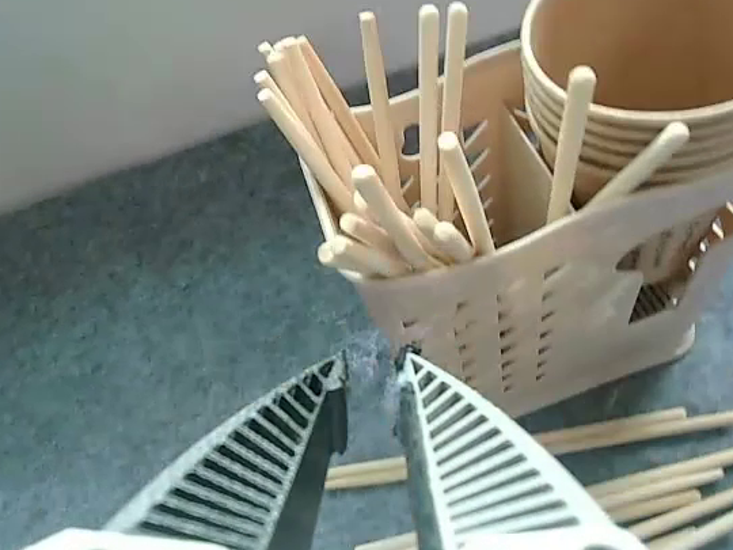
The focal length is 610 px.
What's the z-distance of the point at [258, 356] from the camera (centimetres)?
34.9 cm.

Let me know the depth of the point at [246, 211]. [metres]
0.411 m.

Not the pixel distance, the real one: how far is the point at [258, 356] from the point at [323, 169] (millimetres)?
194 mm.

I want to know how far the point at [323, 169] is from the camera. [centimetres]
17.8 cm.

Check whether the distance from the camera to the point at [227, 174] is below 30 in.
Yes.

